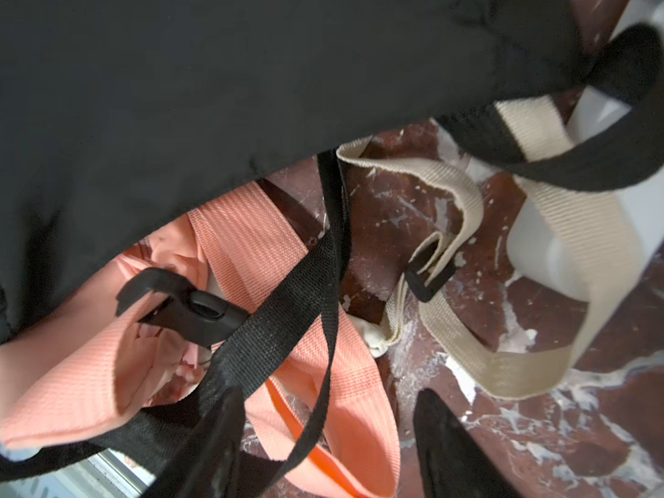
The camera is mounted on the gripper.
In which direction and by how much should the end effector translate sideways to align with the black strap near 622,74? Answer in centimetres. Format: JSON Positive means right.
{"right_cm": 11.0}
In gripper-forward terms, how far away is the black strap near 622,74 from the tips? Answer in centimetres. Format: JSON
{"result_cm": 6.5}
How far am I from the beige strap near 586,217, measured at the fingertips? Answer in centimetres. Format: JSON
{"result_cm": 11.0}
